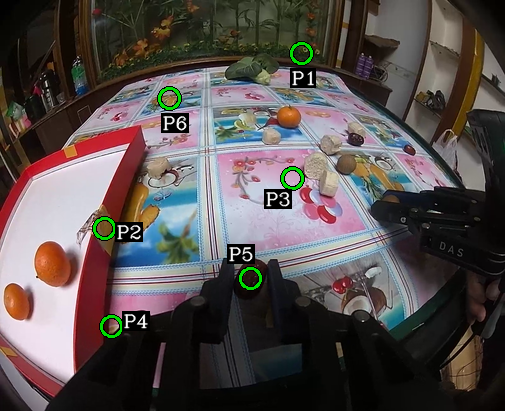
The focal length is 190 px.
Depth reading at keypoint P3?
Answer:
approximately 191 millimetres
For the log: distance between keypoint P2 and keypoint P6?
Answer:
approximately 378 millimetres
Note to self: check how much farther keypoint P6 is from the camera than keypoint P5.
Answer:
approximately 246 millimetres
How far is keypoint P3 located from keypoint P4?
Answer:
approximately 202 millimetres
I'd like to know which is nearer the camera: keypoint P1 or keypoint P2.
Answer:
keypoint P2
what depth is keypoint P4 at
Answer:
approximately 89 millimetres
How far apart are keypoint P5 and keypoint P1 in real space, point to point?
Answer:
approximately 1583 millimetres
